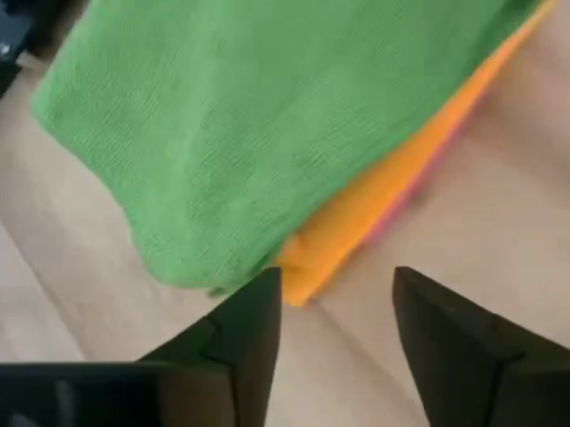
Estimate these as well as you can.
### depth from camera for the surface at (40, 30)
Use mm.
Roughly 334 mm

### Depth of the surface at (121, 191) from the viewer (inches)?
Roughly 7.1 in

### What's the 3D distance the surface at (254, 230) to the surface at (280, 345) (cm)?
Roughly 9.2 cm

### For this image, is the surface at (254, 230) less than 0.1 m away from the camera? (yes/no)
No

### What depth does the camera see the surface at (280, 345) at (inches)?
Roughly 8.4 in

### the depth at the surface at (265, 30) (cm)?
Roughly 15.6 cm

